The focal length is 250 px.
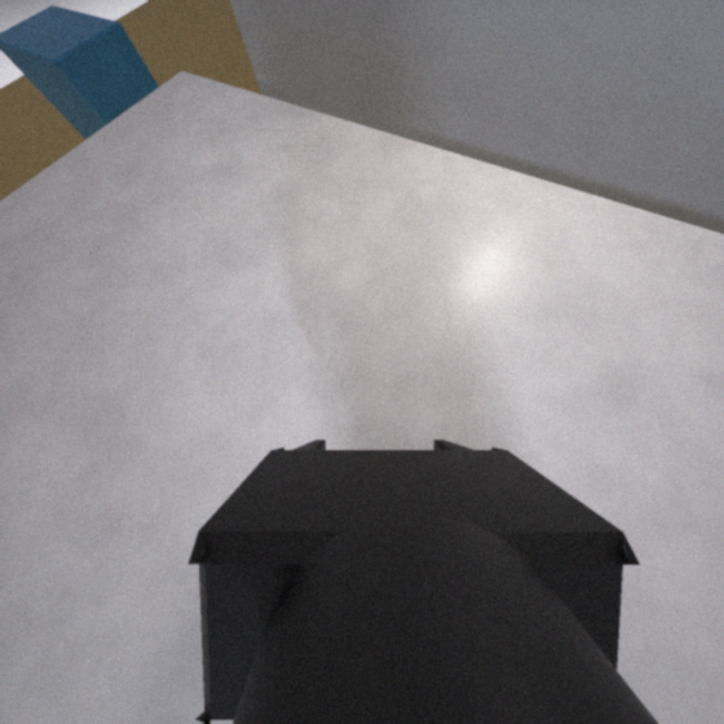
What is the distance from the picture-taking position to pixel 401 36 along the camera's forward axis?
14.36 inches

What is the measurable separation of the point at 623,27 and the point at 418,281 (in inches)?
13.75

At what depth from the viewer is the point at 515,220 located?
26.3 centimetres

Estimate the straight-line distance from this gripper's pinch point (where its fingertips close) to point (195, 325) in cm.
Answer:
21.7

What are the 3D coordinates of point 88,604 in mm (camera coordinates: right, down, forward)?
(-190, 169, 177)

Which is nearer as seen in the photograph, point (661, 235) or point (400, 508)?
point (400, 508)

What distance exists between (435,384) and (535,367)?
0.083 meters

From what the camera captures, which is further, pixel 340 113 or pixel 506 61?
pixel 340 113

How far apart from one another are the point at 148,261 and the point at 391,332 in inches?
11.21

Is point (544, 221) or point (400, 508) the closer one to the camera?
point (400, 508)

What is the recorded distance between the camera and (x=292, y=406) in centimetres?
21.4

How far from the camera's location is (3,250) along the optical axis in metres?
0.311

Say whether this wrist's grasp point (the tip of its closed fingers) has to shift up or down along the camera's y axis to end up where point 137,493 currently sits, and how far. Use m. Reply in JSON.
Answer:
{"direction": "down", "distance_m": 0.052}

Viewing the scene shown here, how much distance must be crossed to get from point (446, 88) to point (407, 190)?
24.7cm

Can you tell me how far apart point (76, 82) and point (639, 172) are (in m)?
1.390

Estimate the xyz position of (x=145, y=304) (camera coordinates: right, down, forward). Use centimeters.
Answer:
(-22.5, -6.0, 26.4)

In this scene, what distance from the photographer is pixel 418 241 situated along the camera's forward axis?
10.40 inches

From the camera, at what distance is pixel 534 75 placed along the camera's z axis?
1.070 ft

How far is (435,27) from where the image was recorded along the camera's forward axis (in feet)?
1.115

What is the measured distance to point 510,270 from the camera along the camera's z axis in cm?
24.3

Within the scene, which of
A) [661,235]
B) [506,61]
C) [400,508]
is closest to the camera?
[400,508]

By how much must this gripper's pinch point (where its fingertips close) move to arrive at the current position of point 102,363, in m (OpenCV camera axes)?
(-0.259, -0.050, 0.088)

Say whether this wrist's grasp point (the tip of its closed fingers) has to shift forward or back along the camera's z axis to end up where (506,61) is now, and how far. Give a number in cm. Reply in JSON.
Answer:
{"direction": "forward", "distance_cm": 17.4}

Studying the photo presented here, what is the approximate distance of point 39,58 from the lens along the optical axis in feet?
2.385

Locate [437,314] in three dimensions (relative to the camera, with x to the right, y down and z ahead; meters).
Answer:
(0.069, -0.043, 0.233)

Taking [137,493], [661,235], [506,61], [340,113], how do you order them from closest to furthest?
[137,493] < [661,235] < [506,61] < [340,113]

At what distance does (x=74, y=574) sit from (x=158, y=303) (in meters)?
0.229
